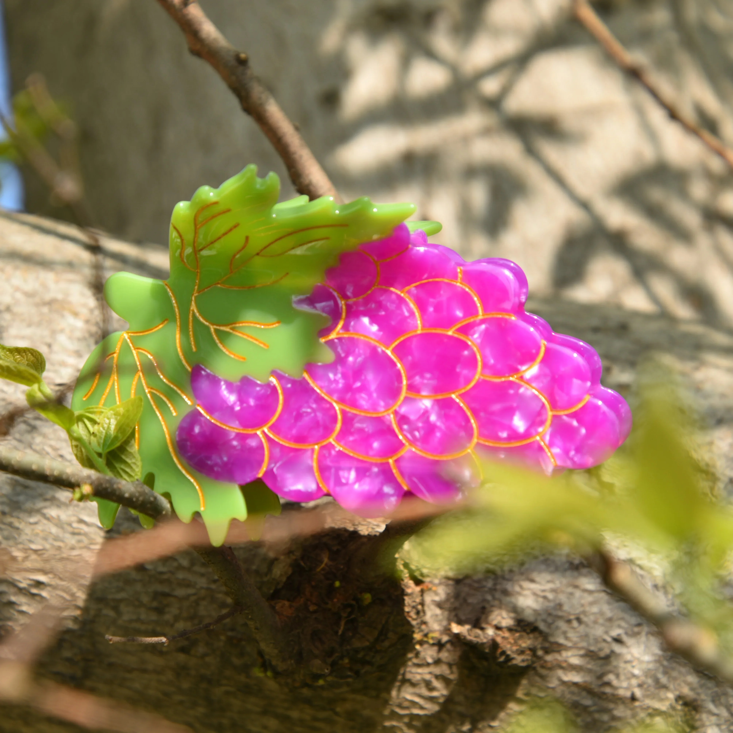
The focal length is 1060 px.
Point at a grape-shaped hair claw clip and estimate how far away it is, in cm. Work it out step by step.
Location: (336, 359)
Endpoints: (107, 337), (621, 399)
Size in pixels = sqrt((621 - 107)^2 + (399 - 337)^2) = 518 px
True size ≈ 9.2 cm
Depth = focal length * true size / size in pixels = 1060 * 9.2 / 518 = 18.8 cm
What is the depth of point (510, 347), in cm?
19.0
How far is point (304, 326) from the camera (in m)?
0.19
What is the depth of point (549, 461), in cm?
18.5
